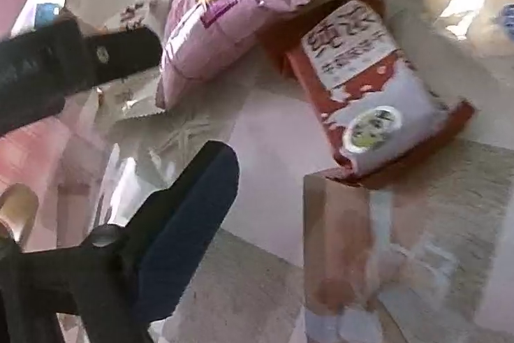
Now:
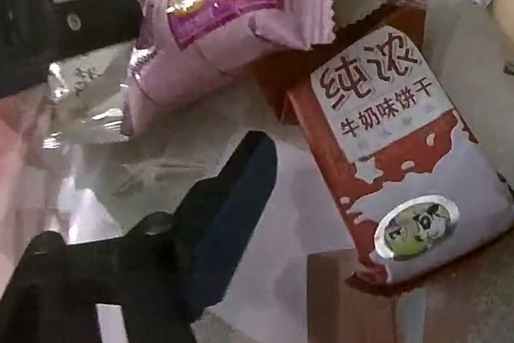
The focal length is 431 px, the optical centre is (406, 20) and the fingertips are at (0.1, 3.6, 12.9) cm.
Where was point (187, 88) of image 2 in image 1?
[211, 61]
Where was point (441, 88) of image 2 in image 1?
[390, 36]
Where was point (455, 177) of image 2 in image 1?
[398, 92]
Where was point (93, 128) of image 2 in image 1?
[135, 106]
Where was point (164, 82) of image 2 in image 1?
[193, 58]
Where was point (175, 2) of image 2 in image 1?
out of view
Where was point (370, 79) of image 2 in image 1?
[341, 35]
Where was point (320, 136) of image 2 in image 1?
[308, 77]
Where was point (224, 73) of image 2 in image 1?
[238, 44]
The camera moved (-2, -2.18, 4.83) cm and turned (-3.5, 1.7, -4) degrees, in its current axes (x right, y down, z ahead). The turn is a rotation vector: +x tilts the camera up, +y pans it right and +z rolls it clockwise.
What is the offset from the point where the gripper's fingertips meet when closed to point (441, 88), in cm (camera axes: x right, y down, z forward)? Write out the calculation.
Match in image 1: (390, 36)
Lens distortion: small
Corrected for the turn = (390, 36) rotated by (3.5, -1.7, 4) degrees = (377, 8)
Parallax in y = 8 − 88 = -80 px
Pixels from centre = 8 − 20 = -12 px
Depth = (focal length × move down − pixels from centre × move ahead) / parallax = (431 × (-2.18) − (-12) × 4.83) / (-80) = (-939.58 − (-57.96)) / (-80) = -881.62 / (-80) = 11.0 cm
Right of the camera = (x − centre x) × depth / focal length = (441 − 406) × 11.0 / 431 = 0.9 cm
Down from the camera = (y − centre y) × depth / focal length = (88 − 20) × 11.0 / 431 = 1.7 cm
From the fingertips = (right, down, depth) − fingertips = (0.9, 1.7, 11.0) − (0.1, 3.6, 12.9) = (0.8, -1.9, -1.9) cm
If I closed now, would that point be between the fingertips? no
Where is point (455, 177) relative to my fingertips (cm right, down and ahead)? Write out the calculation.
Match in image 1: (398, 92)
Lens distortion: small
Corrected for the turn = (398, 92) rotated by (3.5, -1.7, 4) degrees = (381, 64)
Parallax in y = 64 − 177 = -113 px
Pixels from centre = 64 − 20 = 44 px
Depth = (focal length × move down − pixels from centre × move ahead) / parallax = (431 × (-2.18) − 44 × 4.83) / (-113) = (-939.58 − 212.52) / (-113) = -1152.1 / (-113) = 10.2 cm
Right of the camera ≈ 1.2 cm
Down from the camera ≈ 3.9 cm
From the fingertips = (right, down, depth) − fingertips = (1.2, 3.9, 10.2) − (0.1, 3.6, 12.9) = (1.1, 0.3, -2.7) cm
If I closed now, would that point be between the fingertips? maybe
